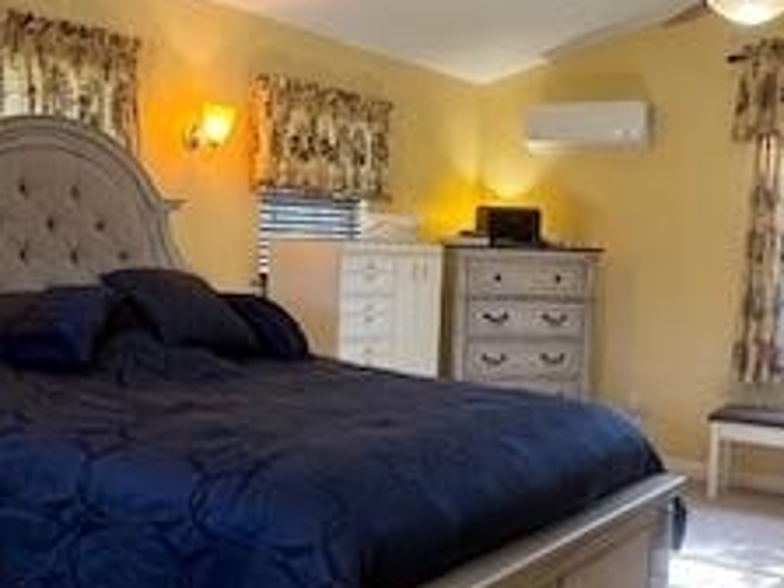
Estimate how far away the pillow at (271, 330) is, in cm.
399.4
